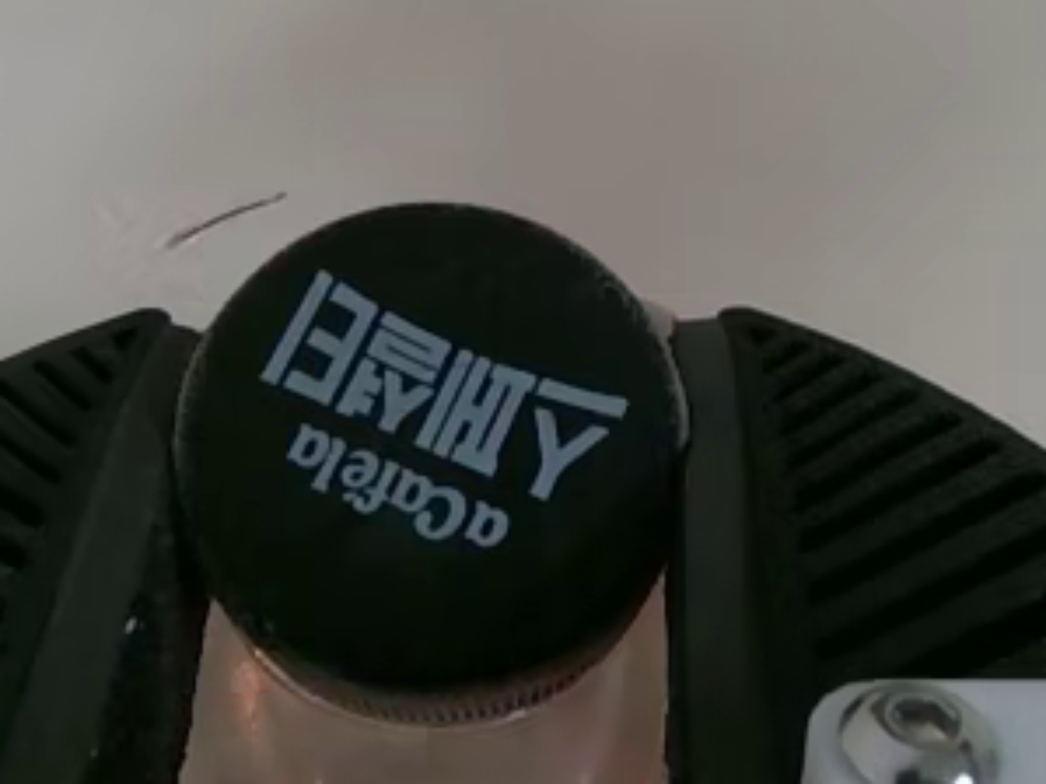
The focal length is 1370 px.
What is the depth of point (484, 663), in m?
0.100
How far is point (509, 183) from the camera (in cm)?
30.0
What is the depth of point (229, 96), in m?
0.305
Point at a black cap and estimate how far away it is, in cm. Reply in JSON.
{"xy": [435, 411], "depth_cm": 10.5}
